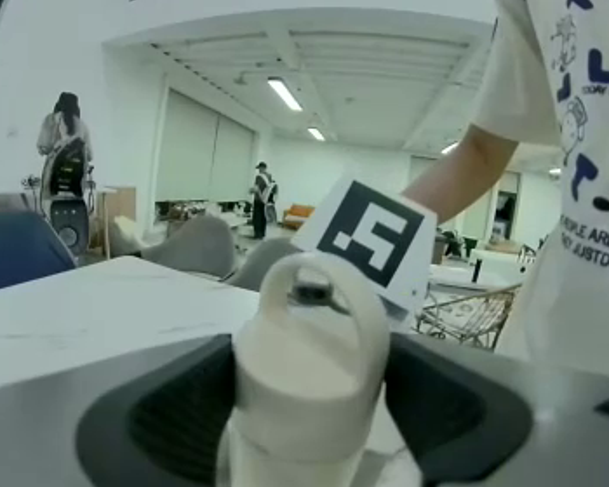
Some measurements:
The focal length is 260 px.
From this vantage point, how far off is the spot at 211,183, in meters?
5.05 m

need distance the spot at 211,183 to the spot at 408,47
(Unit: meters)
4.23 m

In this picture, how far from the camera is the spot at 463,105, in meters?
3.29 m

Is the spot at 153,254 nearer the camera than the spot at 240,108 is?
yes

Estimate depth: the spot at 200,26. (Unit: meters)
1.89 m

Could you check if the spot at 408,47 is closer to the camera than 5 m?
yes

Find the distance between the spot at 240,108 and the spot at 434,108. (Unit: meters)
3.78 m

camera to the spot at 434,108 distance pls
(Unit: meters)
3.41 m

